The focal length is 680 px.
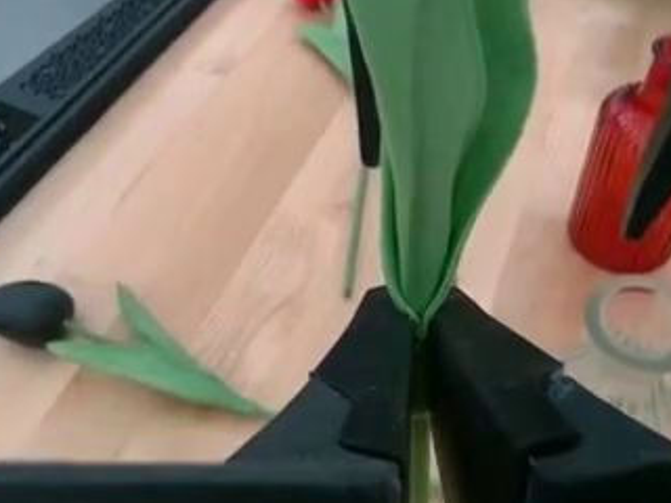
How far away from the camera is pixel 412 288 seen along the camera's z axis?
0.336 ft

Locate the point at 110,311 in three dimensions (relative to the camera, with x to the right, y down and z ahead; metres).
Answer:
(-0.124, 0.033, 0.379)

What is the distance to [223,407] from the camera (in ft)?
1.106

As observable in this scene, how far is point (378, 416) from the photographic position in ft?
0.220

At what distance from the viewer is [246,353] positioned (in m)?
0.356

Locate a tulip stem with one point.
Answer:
[422, 457]

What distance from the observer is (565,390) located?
0.234ft

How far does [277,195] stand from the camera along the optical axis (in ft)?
1.393

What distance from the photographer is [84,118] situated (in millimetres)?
475

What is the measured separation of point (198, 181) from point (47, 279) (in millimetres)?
108

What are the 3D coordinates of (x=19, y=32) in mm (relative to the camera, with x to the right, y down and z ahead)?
(-1007, -700, 2139)

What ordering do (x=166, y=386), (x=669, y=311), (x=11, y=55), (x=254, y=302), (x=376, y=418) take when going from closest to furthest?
(x=376, y=418) < (x=669, y=311) < (x=166, y=386) < (x=254, y=302) < (x=11, y=55)

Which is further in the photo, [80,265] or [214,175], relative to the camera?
[214,175]

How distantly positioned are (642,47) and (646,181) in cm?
38.5

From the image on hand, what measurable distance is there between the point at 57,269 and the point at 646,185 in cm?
33.5

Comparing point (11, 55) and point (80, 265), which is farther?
point (11, 55)

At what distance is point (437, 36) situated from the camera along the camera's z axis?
3.70 inches

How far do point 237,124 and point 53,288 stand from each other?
0.173 meters
